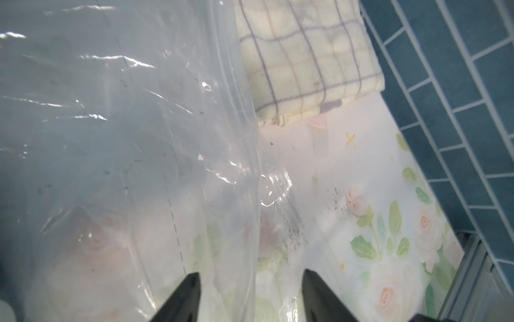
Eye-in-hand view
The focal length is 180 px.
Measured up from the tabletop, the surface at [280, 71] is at 5 cm.
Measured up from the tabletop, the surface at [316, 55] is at 5 cm.
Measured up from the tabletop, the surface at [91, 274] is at 0 cm.
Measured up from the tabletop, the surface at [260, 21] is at 5 cm.
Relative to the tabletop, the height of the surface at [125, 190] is 0 cm.
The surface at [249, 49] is 5 cm above the tabletop.
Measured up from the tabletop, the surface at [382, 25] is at 2 cm.
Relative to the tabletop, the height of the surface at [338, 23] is 5 cm.
